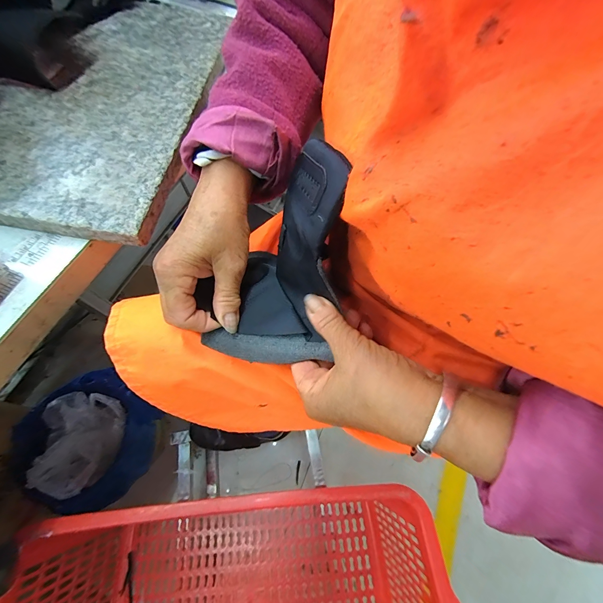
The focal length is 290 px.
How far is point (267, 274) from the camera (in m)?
0.19
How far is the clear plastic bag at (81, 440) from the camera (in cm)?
62.8
